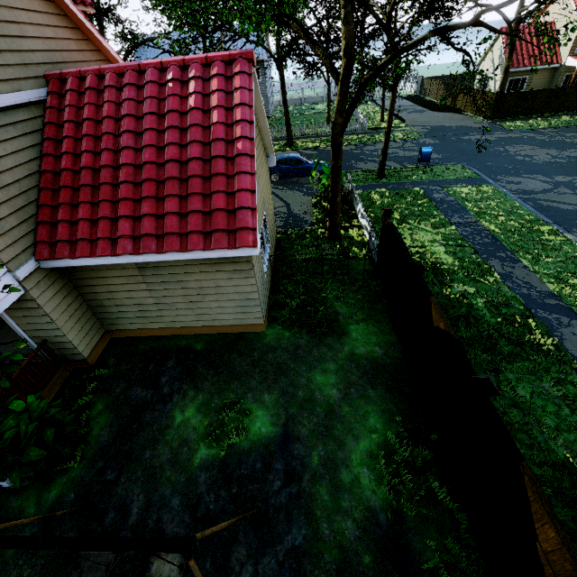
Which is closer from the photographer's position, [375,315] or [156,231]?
[156,231]

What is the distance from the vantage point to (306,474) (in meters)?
5.70

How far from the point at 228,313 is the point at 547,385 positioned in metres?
8.21

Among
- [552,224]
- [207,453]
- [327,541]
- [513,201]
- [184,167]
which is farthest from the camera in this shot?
[513,201]

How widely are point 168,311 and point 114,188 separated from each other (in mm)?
3471

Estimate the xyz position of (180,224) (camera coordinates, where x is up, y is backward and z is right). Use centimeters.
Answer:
(144, -655, -245)

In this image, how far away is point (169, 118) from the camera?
6.82 metres

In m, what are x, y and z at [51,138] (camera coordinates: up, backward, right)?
(3.65, -7.02, -5.76)

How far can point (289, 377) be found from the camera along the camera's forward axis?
751 cm

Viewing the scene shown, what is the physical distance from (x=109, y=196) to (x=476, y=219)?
1440 centimetres

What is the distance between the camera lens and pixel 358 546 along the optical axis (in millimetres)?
4809

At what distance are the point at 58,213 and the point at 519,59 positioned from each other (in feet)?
140

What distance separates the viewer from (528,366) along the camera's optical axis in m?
7.27

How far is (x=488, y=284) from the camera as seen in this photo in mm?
9781

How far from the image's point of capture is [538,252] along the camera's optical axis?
35.9 feet

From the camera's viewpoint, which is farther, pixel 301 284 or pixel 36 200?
pixel 301 284

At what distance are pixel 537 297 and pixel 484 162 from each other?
14177mm

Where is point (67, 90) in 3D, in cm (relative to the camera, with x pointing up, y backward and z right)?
(491, -716, -549)

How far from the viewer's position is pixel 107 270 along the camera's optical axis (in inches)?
296

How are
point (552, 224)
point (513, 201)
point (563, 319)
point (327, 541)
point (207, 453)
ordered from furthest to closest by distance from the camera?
point (513, 201)
point (552, 224)
point (563, 319)
point (207, 453)
point (327, 541)

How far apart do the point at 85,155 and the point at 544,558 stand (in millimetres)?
10548

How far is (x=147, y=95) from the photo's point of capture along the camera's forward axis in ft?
22.8

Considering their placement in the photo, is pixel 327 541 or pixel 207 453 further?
pixel 207 453
